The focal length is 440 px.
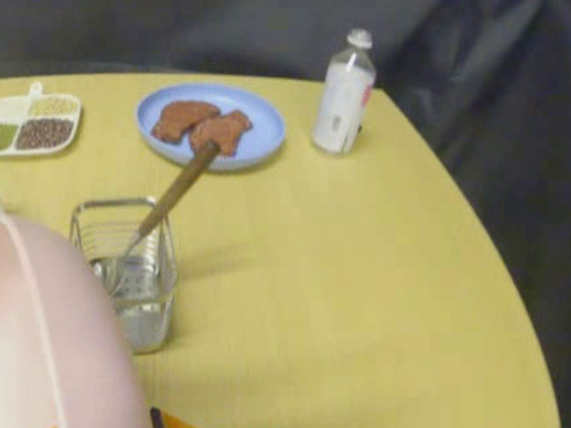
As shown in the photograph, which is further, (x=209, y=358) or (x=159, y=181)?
(x=159, y=181)

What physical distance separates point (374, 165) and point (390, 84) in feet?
1.086

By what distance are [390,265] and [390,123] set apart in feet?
1.227

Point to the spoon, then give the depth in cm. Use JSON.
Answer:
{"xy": [164, 208], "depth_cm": 31.3}

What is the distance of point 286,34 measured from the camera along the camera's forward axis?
765 millimetres

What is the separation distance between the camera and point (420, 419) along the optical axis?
35.3cm

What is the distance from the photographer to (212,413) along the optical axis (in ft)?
0.997

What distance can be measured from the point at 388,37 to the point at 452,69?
0.547 ft

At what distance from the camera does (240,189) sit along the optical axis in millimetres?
510

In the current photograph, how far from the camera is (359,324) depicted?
41.2 centimetres

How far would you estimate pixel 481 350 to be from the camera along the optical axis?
0.438 m

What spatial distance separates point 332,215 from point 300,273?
0.113 meters

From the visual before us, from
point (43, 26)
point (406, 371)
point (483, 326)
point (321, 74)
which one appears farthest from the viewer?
point (321, 74)

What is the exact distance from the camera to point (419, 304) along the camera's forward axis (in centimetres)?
45.7

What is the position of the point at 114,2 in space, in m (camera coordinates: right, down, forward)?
(-0.264, -0.444, 0.666)

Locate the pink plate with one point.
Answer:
[49, 384]

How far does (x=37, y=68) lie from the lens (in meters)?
0.720

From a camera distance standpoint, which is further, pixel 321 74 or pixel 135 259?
pixel 321 74

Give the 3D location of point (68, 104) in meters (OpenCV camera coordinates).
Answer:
(-0.294, -0.187, 0.556)

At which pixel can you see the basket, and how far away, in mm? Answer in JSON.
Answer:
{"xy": [130, 269], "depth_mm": 351}
